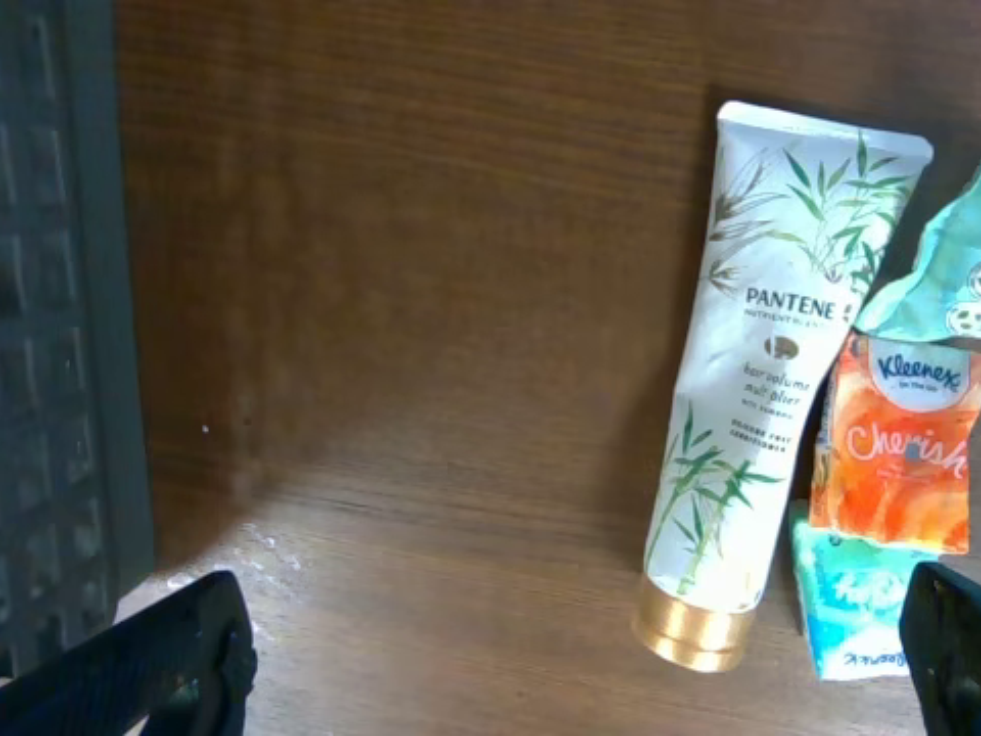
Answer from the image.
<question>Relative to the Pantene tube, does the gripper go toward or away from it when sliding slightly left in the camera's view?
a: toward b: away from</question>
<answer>b: away from</answer>
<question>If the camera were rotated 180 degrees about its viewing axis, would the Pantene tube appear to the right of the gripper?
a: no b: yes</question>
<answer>a: no</answer>
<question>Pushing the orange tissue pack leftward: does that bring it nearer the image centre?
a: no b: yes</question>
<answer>b: yes</answer>
